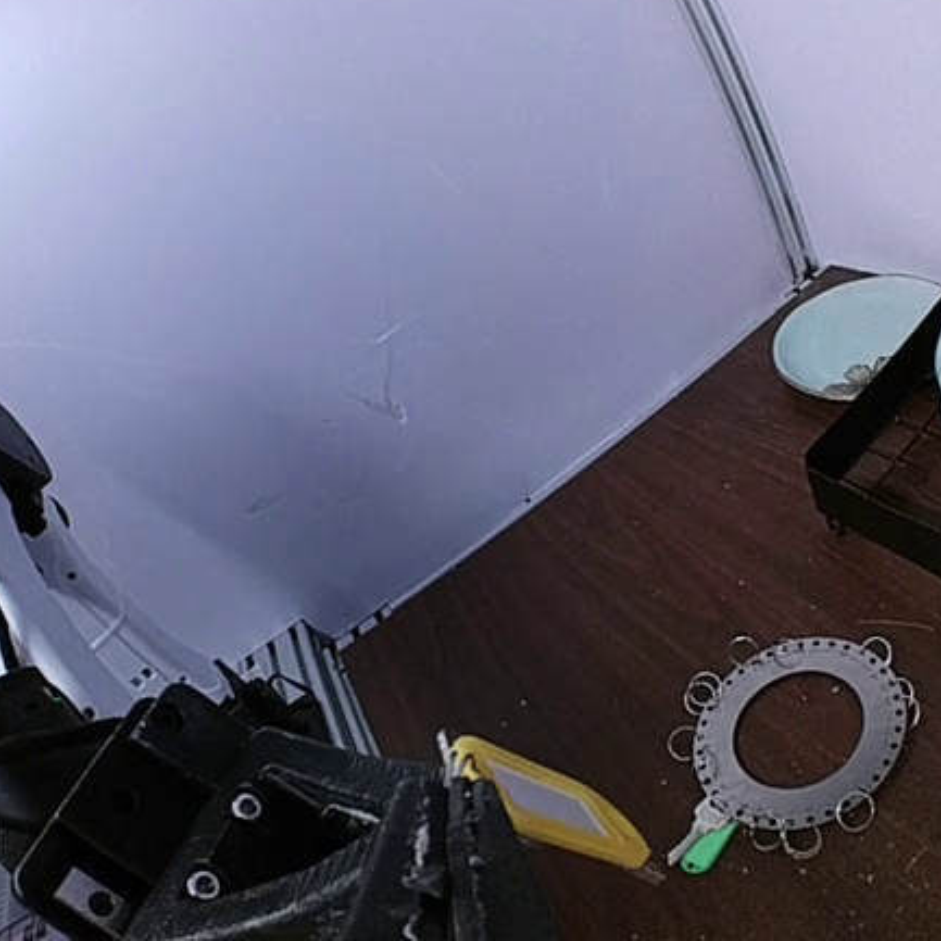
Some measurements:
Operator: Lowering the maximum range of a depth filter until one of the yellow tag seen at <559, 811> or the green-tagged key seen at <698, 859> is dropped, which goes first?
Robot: the green-tagged key
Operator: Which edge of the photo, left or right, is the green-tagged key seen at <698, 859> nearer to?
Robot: right
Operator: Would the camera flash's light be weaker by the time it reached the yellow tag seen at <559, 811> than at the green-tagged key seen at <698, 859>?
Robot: no
